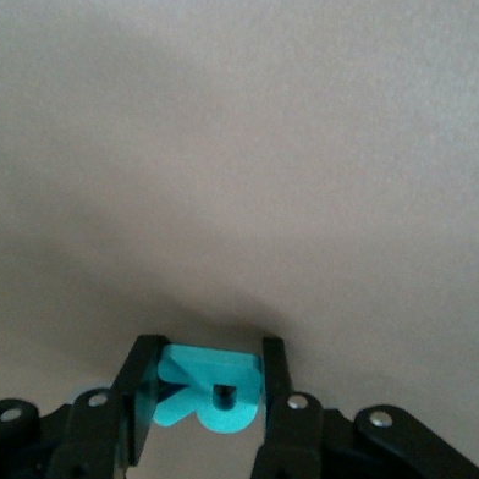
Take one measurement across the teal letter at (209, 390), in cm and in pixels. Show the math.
True size ~ 2.4 cm
Edges: (205, 426), (214, 350)
Size in the image = sqrt((214 - 205)**2 + (426 - 350)**2) = 77 px
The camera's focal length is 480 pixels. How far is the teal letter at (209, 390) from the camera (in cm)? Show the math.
Distance from the camera = focal length * true size / size in the image = 480 * 2.4 / 77 = 15.0 cm
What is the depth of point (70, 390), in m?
0.160
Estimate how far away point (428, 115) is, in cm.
13.7
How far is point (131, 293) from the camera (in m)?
0.152
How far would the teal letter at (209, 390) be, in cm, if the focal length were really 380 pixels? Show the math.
Distance from the camera = focal length * true size / size in the image = 380 * 2.4 / 77 = 11.8 cm
